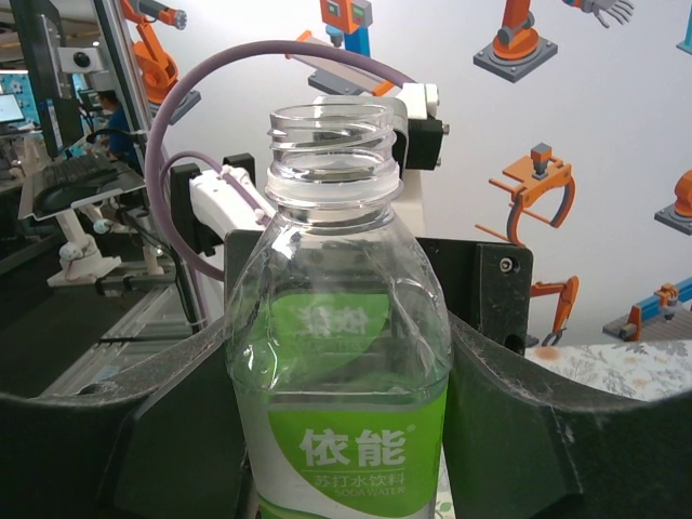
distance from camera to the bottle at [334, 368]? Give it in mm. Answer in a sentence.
The distance between the lens and the bottle at [334, 368] is 92 mm.
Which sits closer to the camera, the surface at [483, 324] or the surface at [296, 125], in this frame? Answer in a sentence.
Out of the surface at [483, 324] and the surface at [296, 125], closest to the camera is the surface at [296, 125].
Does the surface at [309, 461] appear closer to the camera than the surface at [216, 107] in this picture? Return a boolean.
True
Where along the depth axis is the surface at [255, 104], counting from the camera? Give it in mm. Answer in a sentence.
From the viewpoint of this photo, the surface at [255, 104] is 710 mm away.
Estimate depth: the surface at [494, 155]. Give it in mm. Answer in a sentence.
The depth of the surface at [494, 155] is 710 mm.
